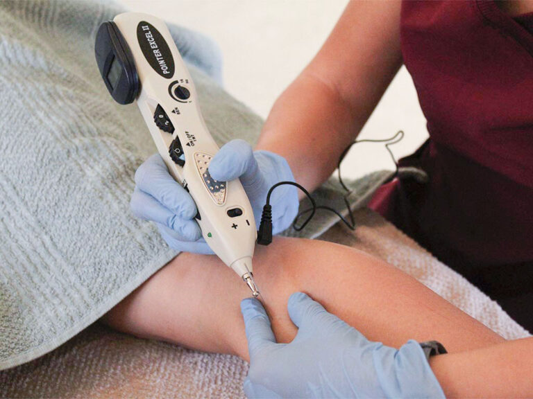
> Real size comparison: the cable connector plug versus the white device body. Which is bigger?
The white device body
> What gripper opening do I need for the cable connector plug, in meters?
About 0.010 metres
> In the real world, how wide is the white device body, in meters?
About 0.040 metres
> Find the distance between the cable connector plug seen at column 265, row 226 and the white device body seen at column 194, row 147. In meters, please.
About 0.082 metres
